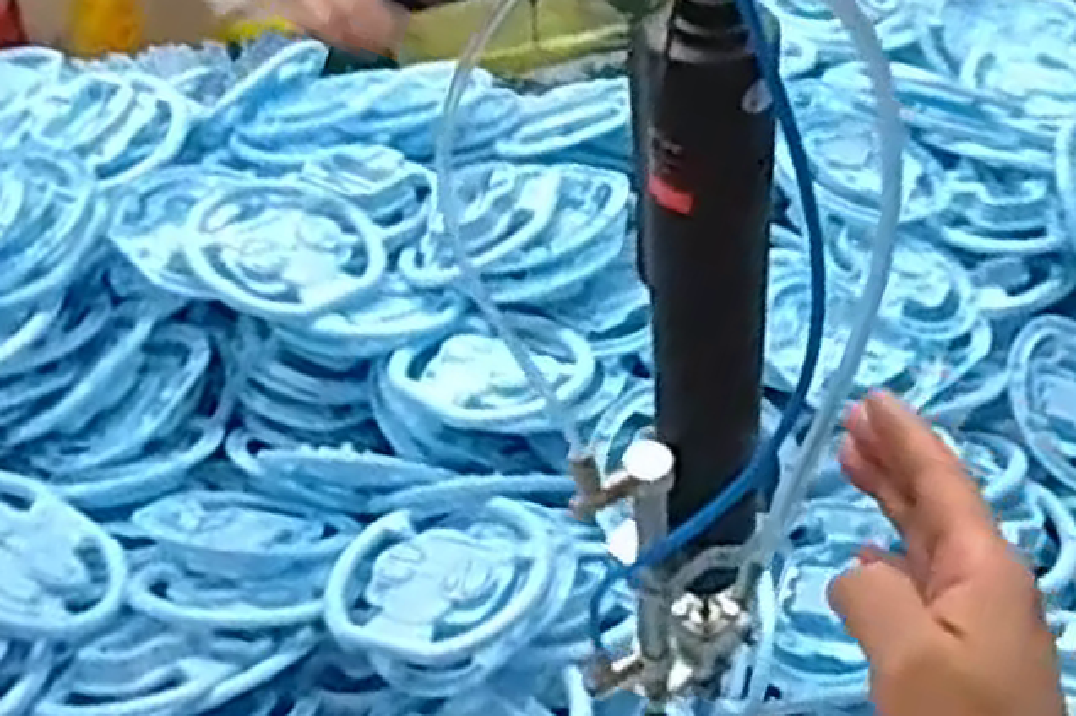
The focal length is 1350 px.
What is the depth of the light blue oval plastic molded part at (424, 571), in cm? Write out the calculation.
Edges: (323, 598), (553, 568)
Actual size ≈ 10.7 cm
Apparent size = sqrt((553 - 323)^2 + (598 - 568)^2) = 232 px
Depth = focal length * actual size / apparent size = 1350 * 10.7 / 232 = 62.3 cm
